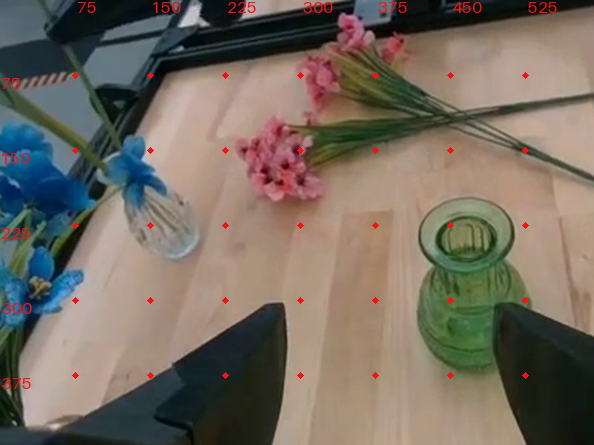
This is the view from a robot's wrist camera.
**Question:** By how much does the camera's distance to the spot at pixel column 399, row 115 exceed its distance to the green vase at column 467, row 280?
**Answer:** Approx. 0.265 m

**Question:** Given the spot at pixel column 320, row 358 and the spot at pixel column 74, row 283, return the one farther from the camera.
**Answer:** The spot at pixel column 320, row 358

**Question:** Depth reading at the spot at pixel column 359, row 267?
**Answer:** Approx. 0.431 m

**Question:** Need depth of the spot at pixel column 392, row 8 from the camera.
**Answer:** Approx. 0.647 m

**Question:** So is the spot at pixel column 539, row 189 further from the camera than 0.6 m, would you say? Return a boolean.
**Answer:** False

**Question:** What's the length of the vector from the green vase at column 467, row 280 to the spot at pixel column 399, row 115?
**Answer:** Approx. 0.303 m

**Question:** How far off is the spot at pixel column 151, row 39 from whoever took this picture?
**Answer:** Approx. 2.979 m

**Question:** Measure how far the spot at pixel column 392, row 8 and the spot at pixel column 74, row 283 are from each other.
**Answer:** Approx. 0.585 m

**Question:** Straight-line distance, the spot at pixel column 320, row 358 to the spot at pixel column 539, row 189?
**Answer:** Approx. 0.241 m

